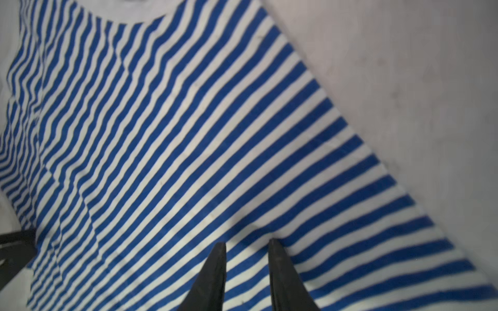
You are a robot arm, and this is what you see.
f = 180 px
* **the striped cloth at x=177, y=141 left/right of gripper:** Left
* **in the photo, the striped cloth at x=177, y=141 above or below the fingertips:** Above
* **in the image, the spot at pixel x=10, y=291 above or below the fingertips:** Below
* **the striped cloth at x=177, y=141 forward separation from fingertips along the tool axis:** 3.8 cm
